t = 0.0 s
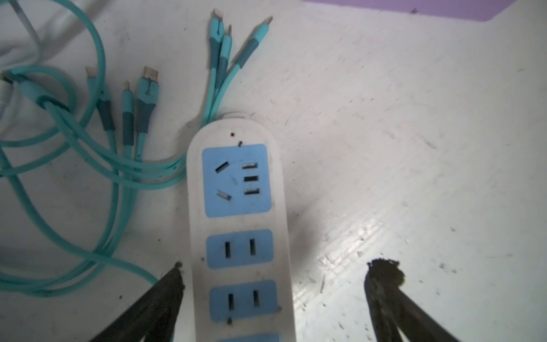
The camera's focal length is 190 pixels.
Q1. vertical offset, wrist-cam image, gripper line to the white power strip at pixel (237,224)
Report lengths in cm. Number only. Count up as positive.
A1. 1.8

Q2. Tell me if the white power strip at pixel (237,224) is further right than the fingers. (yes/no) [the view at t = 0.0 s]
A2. No

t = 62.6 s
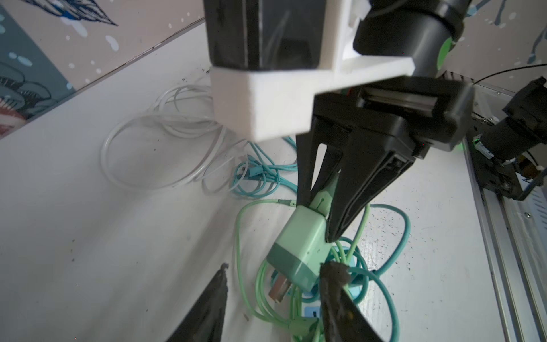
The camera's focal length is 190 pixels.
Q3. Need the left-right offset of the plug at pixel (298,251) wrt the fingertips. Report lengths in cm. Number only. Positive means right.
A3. 1.8

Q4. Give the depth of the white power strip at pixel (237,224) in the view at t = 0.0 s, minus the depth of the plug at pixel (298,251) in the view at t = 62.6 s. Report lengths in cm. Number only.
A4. -2.4

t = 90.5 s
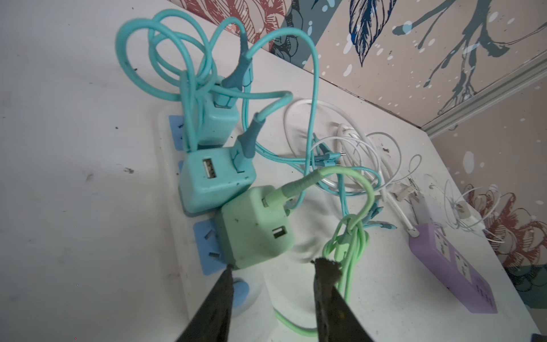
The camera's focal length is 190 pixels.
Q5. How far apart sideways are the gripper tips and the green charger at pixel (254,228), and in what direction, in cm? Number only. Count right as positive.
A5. -1.0

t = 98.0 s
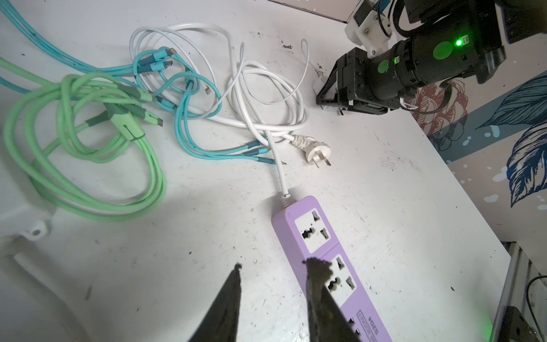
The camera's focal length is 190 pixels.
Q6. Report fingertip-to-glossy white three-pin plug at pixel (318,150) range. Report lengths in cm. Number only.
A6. 19.4

